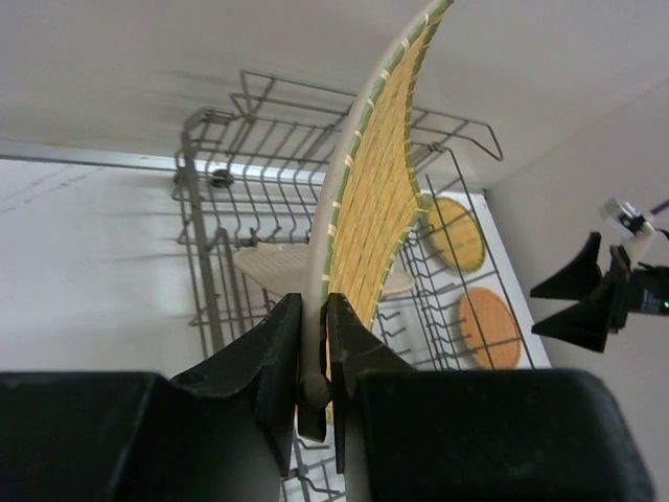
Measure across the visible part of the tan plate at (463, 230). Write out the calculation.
Real span ≈ 16.7 cm
Opposite edges: (434, 203), (478, 268)
Apparent span = √((478 - 434)² + (268 - 203)²) = 78 px
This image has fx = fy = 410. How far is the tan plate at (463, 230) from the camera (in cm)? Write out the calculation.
Distance = focal length × real span / apparent span = 410 × 16.7 / 78 = 87.8 cm
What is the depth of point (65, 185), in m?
0.51
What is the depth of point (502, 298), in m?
0.91
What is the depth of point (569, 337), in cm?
49.9
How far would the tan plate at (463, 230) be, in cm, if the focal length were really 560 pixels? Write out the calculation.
Distance = focal length × real span / apparent span = 560 × 16.7 / 78 = 119.9 cm
